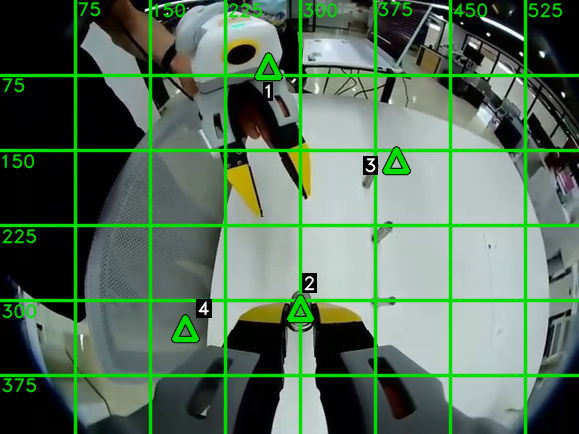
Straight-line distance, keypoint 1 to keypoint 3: 35 centimeters.
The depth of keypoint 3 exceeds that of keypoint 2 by 26 centimeters.
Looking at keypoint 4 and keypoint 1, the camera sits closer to keypoint 1.
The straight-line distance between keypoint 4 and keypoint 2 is 26 centimeters.
